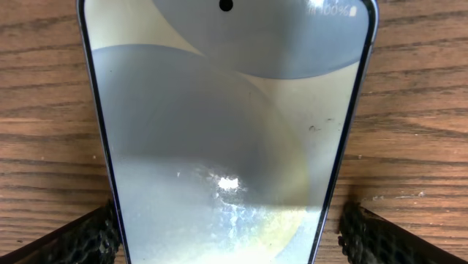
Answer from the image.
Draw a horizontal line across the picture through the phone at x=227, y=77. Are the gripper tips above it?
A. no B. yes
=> A. no
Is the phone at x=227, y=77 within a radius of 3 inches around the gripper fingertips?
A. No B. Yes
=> B. Yes
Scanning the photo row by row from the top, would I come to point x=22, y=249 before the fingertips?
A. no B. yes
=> A. no
